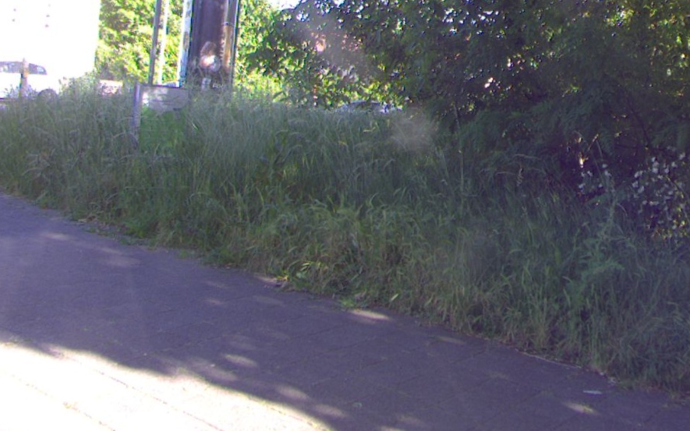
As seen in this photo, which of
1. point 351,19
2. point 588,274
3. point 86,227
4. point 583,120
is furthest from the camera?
point 351,19

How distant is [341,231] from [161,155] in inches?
131

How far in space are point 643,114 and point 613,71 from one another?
0.69 m

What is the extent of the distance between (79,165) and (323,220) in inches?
133

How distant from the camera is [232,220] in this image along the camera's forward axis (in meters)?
7.21

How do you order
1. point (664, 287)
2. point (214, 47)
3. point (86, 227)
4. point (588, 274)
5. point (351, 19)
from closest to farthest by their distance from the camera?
point (664, 287) → point (588, 274) → point (86, 227) → point (351, 19) → point (214, 47)

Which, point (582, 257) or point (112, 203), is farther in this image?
point (112, 203)

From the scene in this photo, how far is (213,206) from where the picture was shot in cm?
720

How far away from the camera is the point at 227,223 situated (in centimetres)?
723

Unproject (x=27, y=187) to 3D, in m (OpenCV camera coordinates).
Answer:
(-3.25, -0.32, 8.94)

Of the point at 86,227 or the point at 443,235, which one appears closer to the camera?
the point at 443,235

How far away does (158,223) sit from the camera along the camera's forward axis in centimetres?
750

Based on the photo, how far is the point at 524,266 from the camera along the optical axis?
240 inches

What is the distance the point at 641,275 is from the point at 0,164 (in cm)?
729

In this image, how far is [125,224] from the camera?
7632 mm

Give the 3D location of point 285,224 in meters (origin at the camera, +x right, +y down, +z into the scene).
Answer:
(-0.47, 0.06, 6.80)

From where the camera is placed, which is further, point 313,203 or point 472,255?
point 313,203

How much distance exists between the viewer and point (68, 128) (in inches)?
370

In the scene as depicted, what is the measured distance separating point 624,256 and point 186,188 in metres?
4.29

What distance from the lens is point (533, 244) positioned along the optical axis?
578 centimetres

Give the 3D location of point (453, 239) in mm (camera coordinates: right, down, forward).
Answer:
(824, 179, 5849)

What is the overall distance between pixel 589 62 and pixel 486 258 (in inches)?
85.7

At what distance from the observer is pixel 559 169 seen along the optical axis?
768 cm
